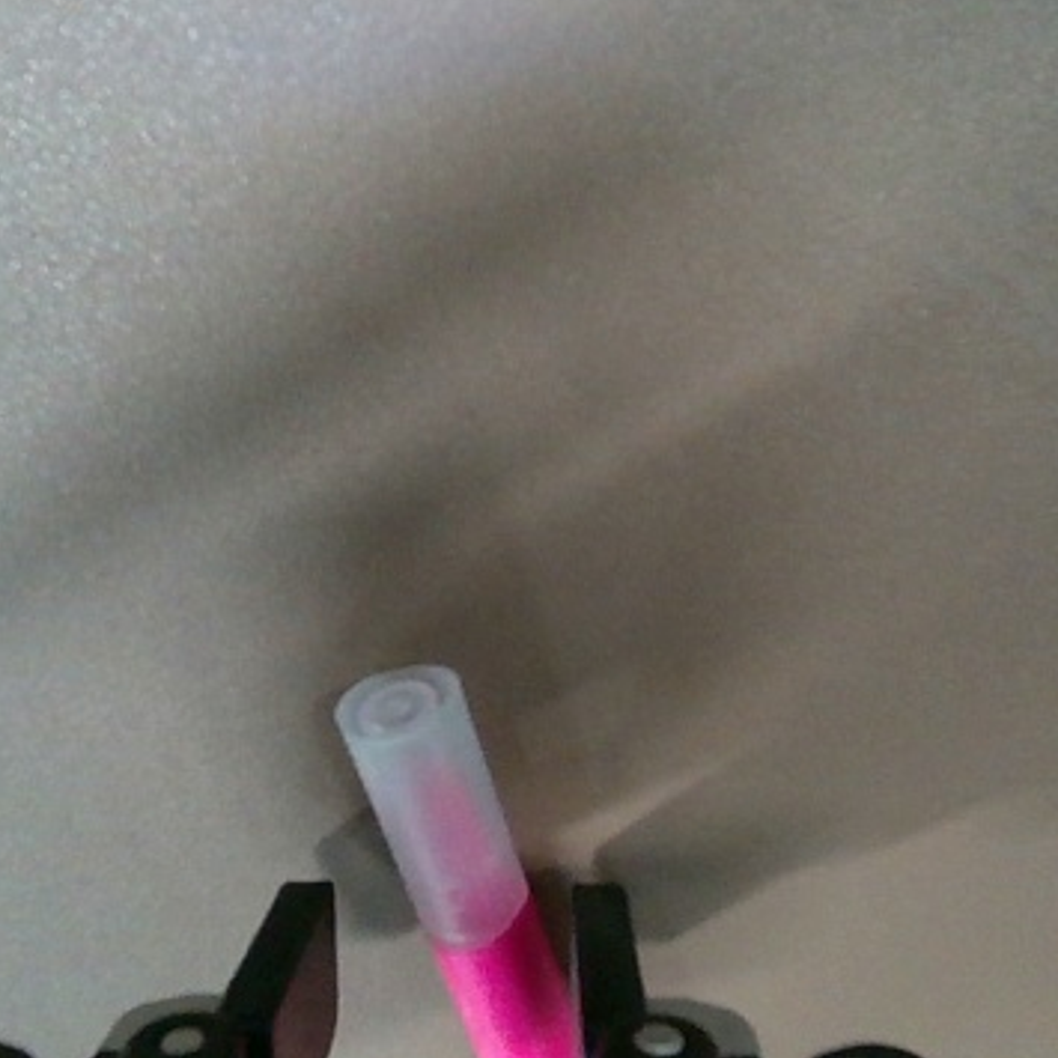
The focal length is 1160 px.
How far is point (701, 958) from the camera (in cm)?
16.8
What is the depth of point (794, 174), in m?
0.112
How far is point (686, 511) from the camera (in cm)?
13.2
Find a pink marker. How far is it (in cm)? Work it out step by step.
Location: (403, 719)
Edge pixels: (434, 950), (534, 909)
Size in pixels = √((534 − 434)² + (950 − 909)²) = 108 px
Actual size ≈ 1.4 cm
Depth = focal length × actual size / size in pixels = 1160 × 1.4 / 108 = 15.0 cm
